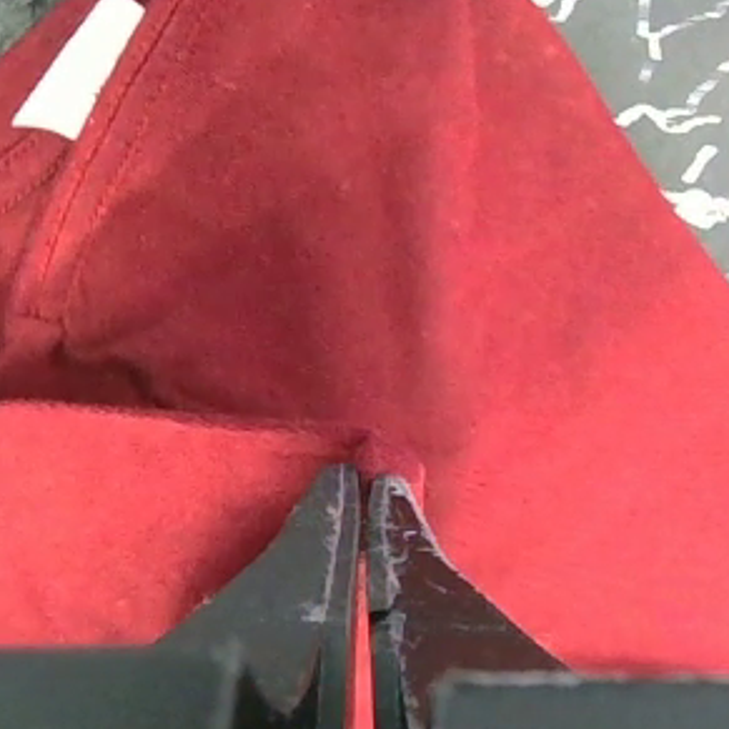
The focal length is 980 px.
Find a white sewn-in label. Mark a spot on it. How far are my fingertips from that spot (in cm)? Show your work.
Where the fingertips would meet: at (367, 499), depth ~ 14.9 cm
White sewn-in label: at (78, 58), depth ~ 19.8 cm
Ahead = object depth - fingertip depth = 19.8 - 14.9 = 4.9 cm
Right of the fingertips ~ -5.9 cm
Down from the fingertips ~ -8.3 cm
Distance = sqrt(ahead**2 + right**2 + down**2) = sqrt(4.9**2 + (-5.9)**2 + (-8.3)**2) = 11.3 cm
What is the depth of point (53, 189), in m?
0.206
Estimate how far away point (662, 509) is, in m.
0.322
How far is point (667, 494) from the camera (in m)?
0.320
